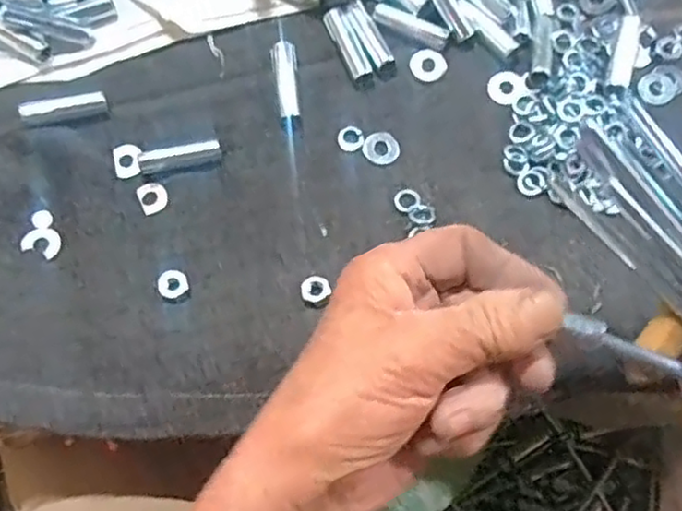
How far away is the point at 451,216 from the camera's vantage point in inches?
13.46

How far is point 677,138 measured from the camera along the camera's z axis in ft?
1.17

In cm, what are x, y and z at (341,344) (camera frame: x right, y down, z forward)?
(0.0, 3.0, 23.0)

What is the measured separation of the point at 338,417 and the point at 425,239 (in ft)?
0.25

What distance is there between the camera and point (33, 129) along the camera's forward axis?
359 mm

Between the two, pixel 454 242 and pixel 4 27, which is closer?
pixel 454 242

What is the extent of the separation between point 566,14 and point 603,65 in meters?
0.04

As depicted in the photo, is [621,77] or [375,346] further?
[621,77]

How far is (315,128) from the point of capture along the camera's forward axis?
0.36 m

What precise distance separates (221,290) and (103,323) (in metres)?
0.06

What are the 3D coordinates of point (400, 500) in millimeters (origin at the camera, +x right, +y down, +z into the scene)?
(34, 141, 393)

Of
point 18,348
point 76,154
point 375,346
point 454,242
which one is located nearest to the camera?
point 375,346

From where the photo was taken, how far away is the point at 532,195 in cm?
34.7

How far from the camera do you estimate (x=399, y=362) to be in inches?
8.73

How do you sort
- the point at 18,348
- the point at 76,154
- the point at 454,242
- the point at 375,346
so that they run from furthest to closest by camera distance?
the point at 76,154, the point at 18,348, the point at 454,242, the point at 375,346

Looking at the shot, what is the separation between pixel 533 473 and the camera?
593 mm

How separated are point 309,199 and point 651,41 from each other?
0.671 feet

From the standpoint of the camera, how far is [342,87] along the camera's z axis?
14.43 inches

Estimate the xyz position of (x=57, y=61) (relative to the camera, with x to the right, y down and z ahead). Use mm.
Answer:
(-154, -106, 371)

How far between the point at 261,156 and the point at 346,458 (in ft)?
0.61

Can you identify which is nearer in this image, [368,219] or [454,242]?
[454,242]

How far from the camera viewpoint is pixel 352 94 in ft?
1.20

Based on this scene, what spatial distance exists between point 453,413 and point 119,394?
0.525 feet
